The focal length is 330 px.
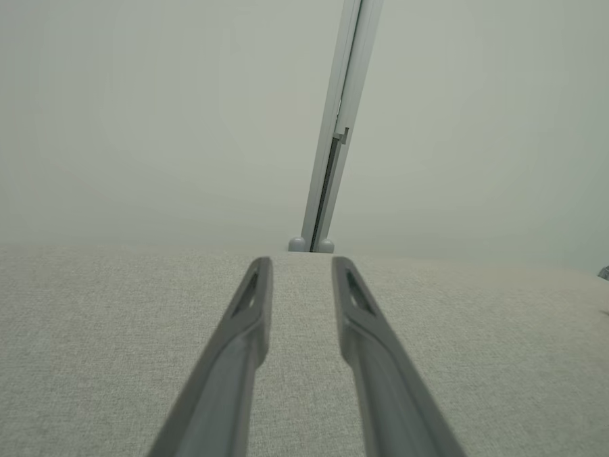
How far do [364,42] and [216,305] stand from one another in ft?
1.899

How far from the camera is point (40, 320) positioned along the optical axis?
0.262 metres

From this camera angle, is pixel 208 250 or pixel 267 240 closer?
pixel 208 250

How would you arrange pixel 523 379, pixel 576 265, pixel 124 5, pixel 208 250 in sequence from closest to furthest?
pixel 523 379
pixel 208 250
pixel 124 5
pixel 576 265

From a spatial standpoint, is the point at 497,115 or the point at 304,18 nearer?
the point at 304,18

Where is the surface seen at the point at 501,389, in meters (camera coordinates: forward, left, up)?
(0.261, -0.162, -0.133)

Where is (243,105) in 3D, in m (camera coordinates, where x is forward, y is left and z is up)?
(0.653, 0.117, 0.238)

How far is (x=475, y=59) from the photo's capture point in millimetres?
694

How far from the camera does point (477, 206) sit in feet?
2.812

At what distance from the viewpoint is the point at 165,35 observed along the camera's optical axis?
581 mm

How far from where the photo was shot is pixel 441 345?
30.0 centimetres

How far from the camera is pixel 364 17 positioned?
0.628 metres

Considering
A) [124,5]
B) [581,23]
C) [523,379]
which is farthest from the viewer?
[581,23]

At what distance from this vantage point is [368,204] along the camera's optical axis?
31.36 inches

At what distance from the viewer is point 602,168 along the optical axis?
87.6cm

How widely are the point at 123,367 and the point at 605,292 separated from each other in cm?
66.5

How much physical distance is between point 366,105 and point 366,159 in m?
0.113

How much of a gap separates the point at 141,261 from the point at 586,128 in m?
1.037

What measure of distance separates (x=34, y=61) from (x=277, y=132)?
429 mm

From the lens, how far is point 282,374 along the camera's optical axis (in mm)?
244

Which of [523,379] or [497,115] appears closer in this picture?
[523,379]

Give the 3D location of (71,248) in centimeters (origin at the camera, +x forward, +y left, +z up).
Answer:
(38.8, 27.3, -2.3)

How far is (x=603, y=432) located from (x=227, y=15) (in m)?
0.731
